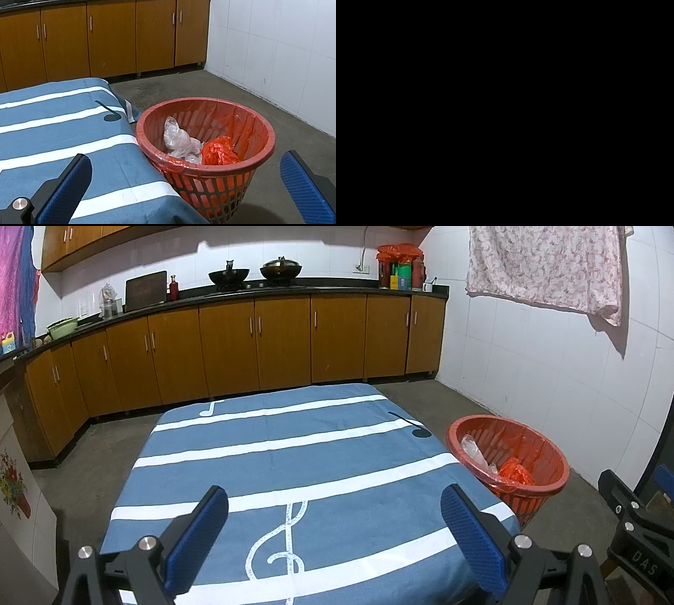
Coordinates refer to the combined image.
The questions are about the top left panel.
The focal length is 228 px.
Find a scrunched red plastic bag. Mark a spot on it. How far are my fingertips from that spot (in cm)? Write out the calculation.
Where the fingertips would meet: pixel (189, 151), depth ~ 12.9 cm
Scrunched red plastic bag: pixel (218, 150), depth ~ 44.0 cm
Forward = object depth - fingertip depth = 44.0 - 12.9 = 31.1 cm
Right of the fingertips ~ 6.3 cm
Down from the fingertips ~ 8.6 cm
Distance = sqrt(forward**2 + right**2 + down**2) = sqrt(31.1**2 + 6.3**2 + 8.6**2) = 32.9 cm
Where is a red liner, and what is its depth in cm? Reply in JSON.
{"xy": [235, 122], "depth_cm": 56.5}
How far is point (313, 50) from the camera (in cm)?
131.3
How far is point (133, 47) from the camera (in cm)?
193.3
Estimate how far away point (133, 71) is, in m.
2.02
